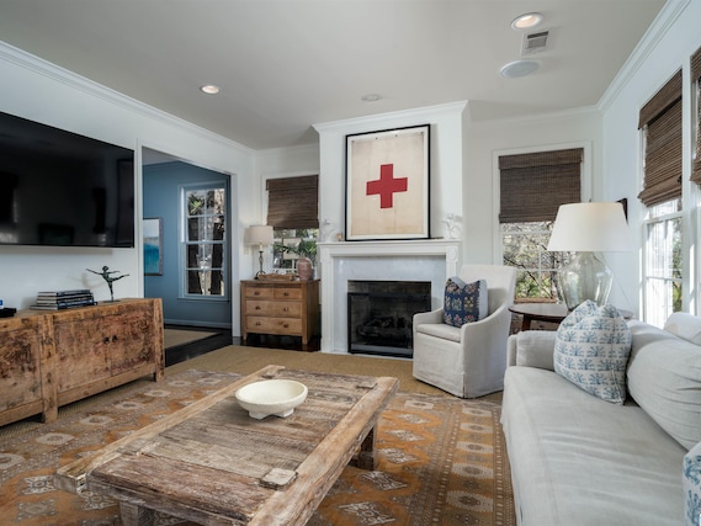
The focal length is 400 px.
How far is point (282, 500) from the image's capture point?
3.05ft

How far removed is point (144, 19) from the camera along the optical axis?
2.31 metres

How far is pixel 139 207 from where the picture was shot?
356 centimetres

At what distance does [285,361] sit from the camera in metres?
3.84

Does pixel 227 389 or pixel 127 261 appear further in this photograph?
pixel 127 261

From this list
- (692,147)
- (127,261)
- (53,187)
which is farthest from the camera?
(127,261)

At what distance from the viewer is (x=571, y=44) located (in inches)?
108

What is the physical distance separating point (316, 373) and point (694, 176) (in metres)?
2.20

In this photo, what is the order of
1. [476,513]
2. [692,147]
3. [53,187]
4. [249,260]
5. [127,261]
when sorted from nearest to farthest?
[476,513], [692,147], [53,187], [127,261], [249,260]

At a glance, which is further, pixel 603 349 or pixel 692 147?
pixel 692 147

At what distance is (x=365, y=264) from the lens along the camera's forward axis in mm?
4247

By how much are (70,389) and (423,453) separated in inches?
87.6

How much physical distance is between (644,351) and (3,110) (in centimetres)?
384

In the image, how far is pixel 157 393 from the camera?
9.40 feet

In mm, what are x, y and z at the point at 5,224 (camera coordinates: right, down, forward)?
(-2147, -238, 2393)

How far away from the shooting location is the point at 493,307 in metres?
3.22

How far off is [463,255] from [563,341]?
226cm

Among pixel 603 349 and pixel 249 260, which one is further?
pixel 249 260

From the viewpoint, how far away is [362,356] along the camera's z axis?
406 centimetres

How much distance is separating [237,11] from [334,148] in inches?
81.5

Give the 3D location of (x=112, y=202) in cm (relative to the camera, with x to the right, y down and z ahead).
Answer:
(-189, -48, 309)

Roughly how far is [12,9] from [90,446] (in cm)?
246

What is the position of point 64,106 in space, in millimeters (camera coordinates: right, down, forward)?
(-2186, -1197, 2956)
